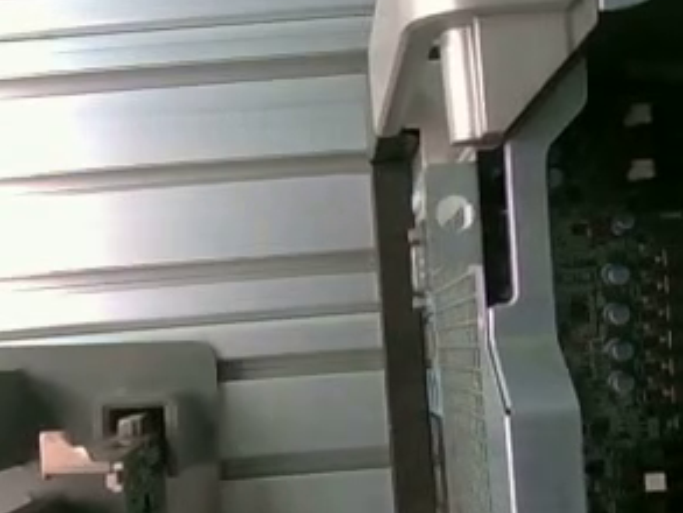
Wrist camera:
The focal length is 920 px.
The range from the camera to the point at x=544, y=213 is 0.221 metres.
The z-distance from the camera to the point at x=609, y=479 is 0.345 metres.
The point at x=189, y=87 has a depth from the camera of 0.378 metres.
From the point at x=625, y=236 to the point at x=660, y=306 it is 0.030 metres.
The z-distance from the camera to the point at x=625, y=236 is 0.354 metres.
